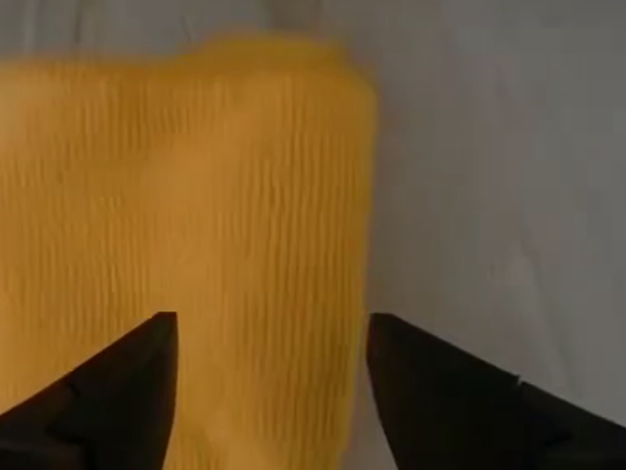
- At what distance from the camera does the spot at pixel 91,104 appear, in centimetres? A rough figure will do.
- 12 cm
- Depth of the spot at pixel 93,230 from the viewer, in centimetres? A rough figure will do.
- 12 cm
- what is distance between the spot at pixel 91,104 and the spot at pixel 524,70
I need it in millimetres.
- 115 mm
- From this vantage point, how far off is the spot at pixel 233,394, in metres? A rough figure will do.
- 0.12 m
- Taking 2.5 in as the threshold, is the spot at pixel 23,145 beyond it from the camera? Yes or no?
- yes
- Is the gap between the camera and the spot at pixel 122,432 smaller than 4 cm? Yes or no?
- no
